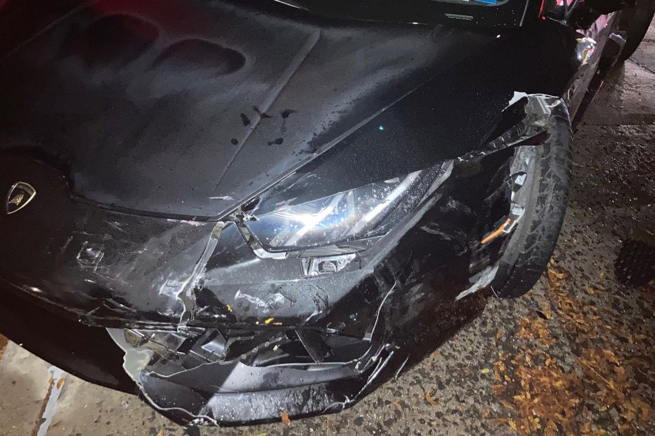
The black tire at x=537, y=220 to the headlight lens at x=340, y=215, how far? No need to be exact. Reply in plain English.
Straight-line distance, the black tire at x=537, y=220 to the headlight lens at x=340, y=215: 0.7 m.
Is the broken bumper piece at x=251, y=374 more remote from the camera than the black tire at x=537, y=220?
no
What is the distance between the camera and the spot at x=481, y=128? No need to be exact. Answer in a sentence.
The spot at x=481, y=128 has a depth from the camera of 1.2 m.
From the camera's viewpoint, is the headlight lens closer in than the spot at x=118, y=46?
yes
